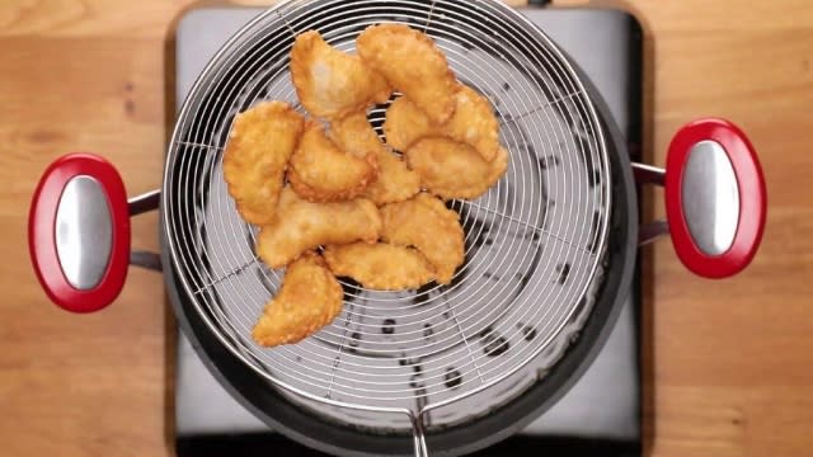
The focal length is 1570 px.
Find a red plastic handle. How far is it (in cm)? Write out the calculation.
Pixel: (745, 191)
Edges: (712, 119), (723, 277)
Size in the image = sqrt((723 - 712)^2 + (277 - 119)^2) = 158 px
Real size ≈ 8.7 cm
Depth = focal length * real size / size in the image = 1570 * 8.7 / 158 = 86.4 cm
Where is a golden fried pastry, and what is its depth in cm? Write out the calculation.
Pixel: (261, 158)
Edges: (247, 221), (273, 102)
Size in the image = sqrt((273 - 247)^2 + (221 - 102)^2) = 122 px
Real size ≈ 6.9 cm
Depth = focal length * real size / size in the image = 1570 * 6.9 / 122 = 88.8 cm
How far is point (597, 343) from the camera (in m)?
0.923
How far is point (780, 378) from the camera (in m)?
0.983
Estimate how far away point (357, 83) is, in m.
0.896
